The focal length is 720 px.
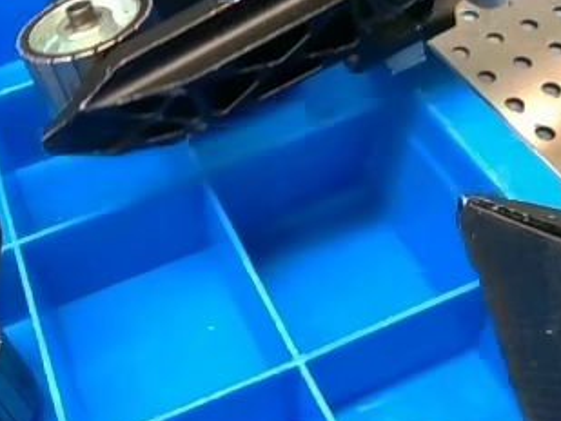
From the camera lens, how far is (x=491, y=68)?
0.350m

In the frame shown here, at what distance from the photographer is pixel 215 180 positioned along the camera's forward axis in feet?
0.678

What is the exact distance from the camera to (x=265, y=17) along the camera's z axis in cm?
15.7

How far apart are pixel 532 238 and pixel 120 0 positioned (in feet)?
0.421

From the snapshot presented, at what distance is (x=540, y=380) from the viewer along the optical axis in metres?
0.094

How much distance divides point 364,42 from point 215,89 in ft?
0.119

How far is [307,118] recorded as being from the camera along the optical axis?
0.214 m

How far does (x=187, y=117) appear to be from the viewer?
166 mm

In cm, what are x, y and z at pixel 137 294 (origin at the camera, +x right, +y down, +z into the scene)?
(-4.4, 2.6, 21.9)

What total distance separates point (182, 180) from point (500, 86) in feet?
0.646

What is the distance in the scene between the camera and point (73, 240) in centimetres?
19.8

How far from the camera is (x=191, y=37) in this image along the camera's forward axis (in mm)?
158

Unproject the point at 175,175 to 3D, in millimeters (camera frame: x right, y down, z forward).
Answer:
(-30, -10, 205)

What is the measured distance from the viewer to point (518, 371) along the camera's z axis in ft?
0.327

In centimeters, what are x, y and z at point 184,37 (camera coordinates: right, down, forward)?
(-2.2, -3.9, 15.8)
